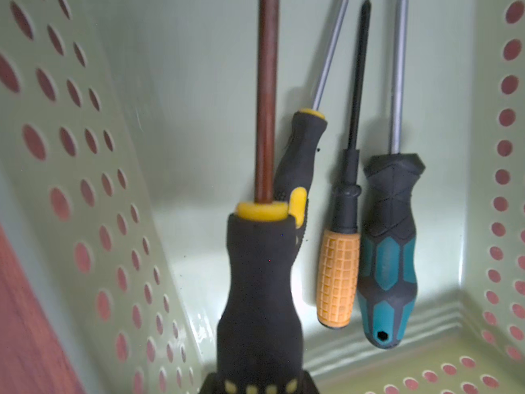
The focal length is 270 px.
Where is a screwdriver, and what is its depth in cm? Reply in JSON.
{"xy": [387, 287], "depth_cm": 15.1}
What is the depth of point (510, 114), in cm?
14.4
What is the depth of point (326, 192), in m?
0.157
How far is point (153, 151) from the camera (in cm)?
13.5
